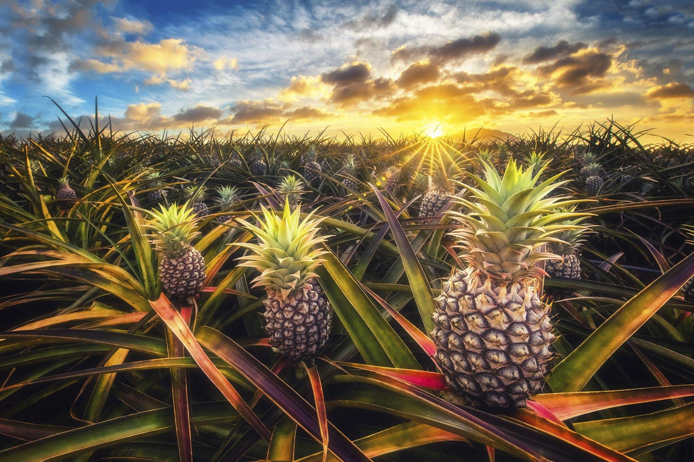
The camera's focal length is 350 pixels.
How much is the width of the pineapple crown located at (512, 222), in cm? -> 16.5 cm
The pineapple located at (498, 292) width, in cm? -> 13.4 cm
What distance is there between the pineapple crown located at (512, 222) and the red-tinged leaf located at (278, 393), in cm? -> 36.8 cm
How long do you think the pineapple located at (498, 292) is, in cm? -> 29.9 cm
